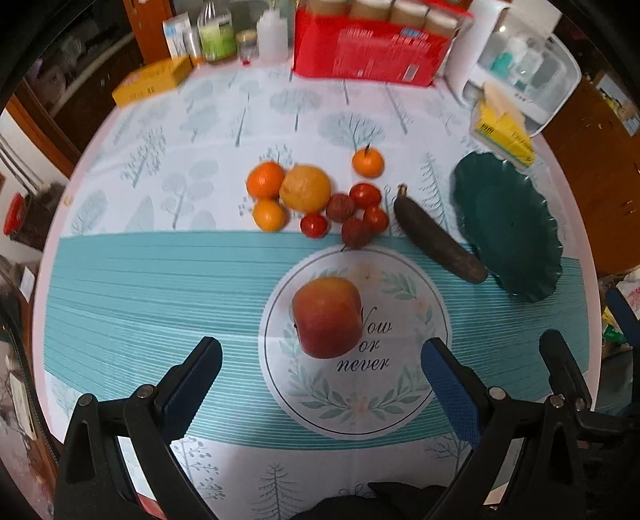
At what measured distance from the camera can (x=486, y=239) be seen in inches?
10.52

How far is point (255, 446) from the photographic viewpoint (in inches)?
7.70

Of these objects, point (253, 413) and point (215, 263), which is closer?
point (253, 413)

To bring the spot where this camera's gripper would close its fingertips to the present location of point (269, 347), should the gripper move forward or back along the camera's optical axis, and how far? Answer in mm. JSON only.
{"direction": "forward", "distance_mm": 96}

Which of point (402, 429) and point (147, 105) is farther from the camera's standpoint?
point (147, 105)

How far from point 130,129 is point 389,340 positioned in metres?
0.554

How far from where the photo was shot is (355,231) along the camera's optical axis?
0.238 metres

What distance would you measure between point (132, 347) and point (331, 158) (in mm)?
337

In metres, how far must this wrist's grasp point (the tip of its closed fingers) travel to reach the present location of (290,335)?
0.107

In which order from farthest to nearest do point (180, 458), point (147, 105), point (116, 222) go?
point (147, 105)
point (116, 222)
point (180, 458)

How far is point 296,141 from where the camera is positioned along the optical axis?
29.9 centimetres

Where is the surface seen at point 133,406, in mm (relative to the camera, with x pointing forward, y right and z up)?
(55, -61, -44)

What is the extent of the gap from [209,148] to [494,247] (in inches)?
16.28

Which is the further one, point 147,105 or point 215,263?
point 147,105

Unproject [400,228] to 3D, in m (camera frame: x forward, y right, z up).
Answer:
(0.270, 0.094, 0.050)

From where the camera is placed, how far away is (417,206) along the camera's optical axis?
252 millimetres

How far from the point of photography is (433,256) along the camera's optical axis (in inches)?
9.68

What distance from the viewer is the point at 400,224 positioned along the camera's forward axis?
26.1 centimetres

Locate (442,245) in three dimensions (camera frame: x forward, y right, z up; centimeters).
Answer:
(23.7, 13.2, 2.7)

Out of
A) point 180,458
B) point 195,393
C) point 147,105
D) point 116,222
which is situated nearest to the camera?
point 195,393

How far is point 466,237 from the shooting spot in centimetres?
27.4

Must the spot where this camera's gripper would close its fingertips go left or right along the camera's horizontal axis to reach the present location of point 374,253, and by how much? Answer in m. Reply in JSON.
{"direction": "right", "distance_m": 0.060}

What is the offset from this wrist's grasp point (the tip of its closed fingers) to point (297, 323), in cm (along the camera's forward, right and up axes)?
(5.6, -1.6, -0.5)

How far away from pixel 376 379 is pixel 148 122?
1.774 feet

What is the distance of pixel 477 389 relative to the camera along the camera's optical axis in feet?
0.219

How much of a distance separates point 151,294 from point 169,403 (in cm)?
22.1

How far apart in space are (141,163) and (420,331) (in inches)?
17.67
